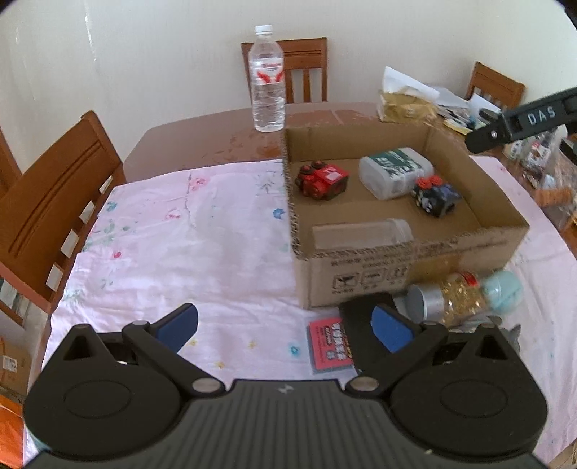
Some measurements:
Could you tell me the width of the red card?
A gripper closing on the red card needs an opening of about 1.2 inches.
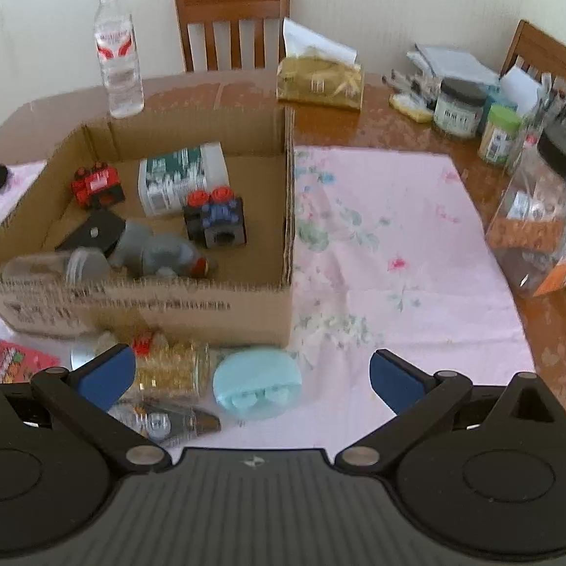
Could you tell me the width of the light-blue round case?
A gripper closing on the light-blue round case needs an opening of about 2.4 inches.
